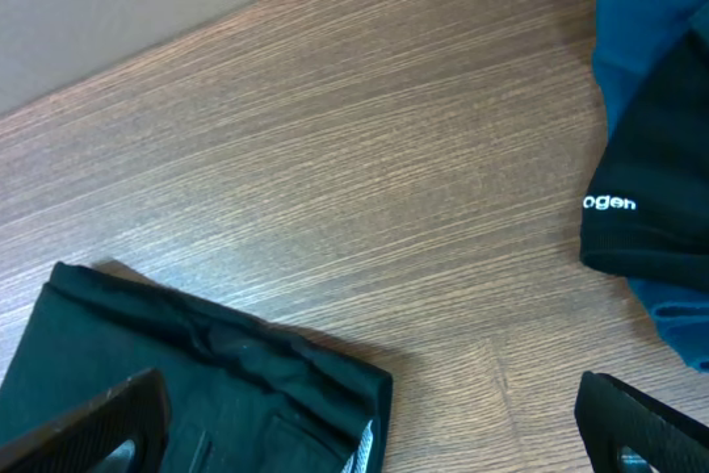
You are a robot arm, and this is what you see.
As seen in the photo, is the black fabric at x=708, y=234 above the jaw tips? Yes.
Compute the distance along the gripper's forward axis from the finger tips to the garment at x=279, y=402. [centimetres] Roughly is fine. The fingertips would draw even with the garment at x=279, y=402 after a forward move of 12 centimetres.
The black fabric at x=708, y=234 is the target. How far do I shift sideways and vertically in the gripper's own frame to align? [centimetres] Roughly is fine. The in-plane displacement from the gripper axis to the black fabric at x=708, y=234 amounts to 17 centimetres to the right and 2 centimetres down.
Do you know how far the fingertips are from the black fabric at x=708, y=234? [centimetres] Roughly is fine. From the end effector fingertips to the black fabric at x=708, y=234 it is 22 centimetres.
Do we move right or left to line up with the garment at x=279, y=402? With the gripper as reference, the garment at x=279, y=402 sits to the left.
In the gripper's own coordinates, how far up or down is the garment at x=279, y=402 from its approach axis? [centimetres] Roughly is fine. In the gripper frame, the vertical correction needed to align with the garment at x=279, y=402 is 13 centimetres down.
